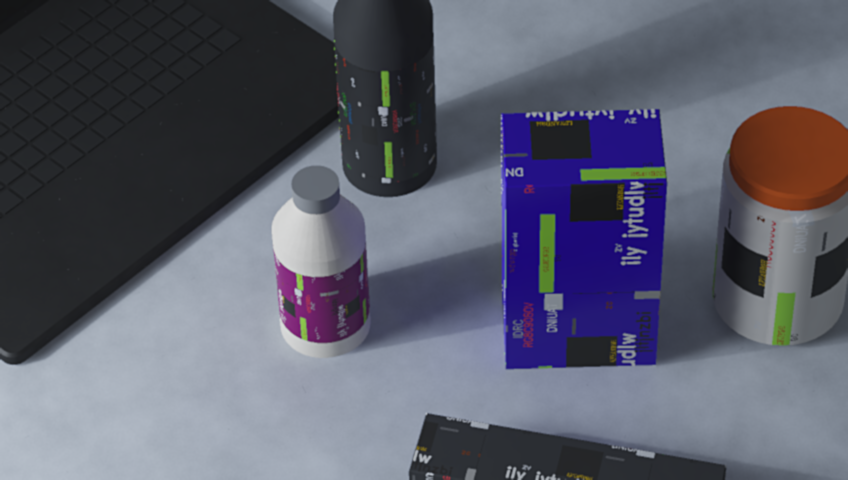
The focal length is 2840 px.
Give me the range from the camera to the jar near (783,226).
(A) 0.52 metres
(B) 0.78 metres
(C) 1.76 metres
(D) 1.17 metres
C
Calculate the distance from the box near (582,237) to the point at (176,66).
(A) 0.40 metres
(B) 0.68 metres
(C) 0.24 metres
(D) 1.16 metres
A
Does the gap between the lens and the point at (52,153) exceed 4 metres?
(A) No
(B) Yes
A
